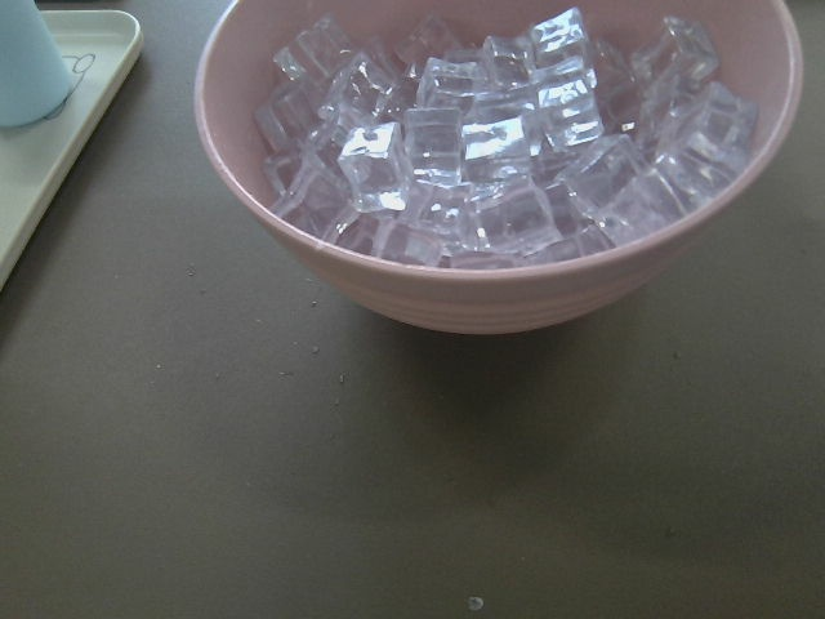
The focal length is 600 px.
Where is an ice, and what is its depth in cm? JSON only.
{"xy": [431, 128], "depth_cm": 24.9}
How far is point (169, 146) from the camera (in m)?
0.345
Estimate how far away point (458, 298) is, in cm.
16.8
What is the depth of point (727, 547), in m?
0.219
